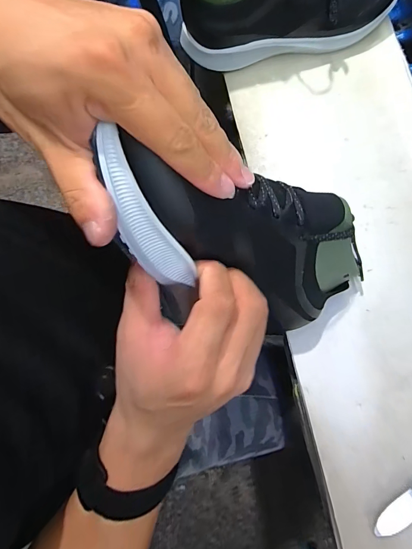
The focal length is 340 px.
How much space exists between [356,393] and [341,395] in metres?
0.016

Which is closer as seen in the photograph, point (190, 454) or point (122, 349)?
point (122, 349)

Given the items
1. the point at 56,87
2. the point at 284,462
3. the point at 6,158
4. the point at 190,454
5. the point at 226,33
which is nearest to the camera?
the point at 56,87

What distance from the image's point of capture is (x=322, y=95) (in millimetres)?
369

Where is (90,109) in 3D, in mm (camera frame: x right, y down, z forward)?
(-52, -76, 147)

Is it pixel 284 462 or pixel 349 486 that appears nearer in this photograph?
pixel 349 486

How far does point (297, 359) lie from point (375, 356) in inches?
3.19

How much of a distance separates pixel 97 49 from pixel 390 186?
13.48 inches

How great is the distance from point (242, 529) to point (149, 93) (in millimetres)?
1226

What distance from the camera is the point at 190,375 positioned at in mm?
215

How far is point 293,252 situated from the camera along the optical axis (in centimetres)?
26.3

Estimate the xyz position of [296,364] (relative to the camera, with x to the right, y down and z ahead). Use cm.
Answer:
(10.0, 8.6, 37.9)

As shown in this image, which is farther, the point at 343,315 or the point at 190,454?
the point at 190,454

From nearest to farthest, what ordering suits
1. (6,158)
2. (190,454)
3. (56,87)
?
1. (56,87)
2. (190,454)
3. (6,158)

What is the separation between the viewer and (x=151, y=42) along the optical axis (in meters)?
0.143

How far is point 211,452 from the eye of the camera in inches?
20.58

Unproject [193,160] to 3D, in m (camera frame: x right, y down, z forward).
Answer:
(-0.006, -0.061, 0.167)

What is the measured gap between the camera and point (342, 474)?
35.9 centimetres

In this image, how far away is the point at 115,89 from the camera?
0.136 m

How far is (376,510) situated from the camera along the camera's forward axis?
349 millimetres

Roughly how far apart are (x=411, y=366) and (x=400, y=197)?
6.99 inches

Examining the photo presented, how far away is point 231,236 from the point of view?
0.794 feet

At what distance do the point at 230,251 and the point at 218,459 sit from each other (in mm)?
377
